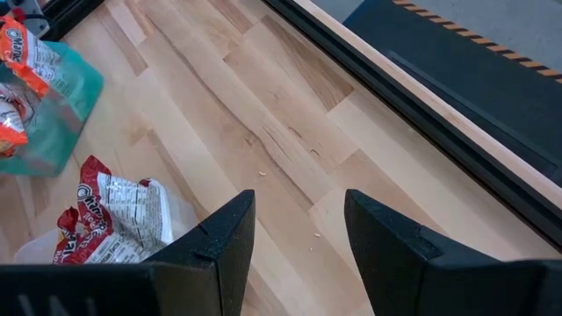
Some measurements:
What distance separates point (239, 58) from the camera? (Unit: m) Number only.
0.380
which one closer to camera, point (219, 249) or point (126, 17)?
point (219, 249)
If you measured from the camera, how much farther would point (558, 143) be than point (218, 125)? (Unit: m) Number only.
0.578
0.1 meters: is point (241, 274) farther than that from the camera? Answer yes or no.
no
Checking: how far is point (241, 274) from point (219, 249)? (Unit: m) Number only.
0.024
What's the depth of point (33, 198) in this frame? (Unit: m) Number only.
0.407
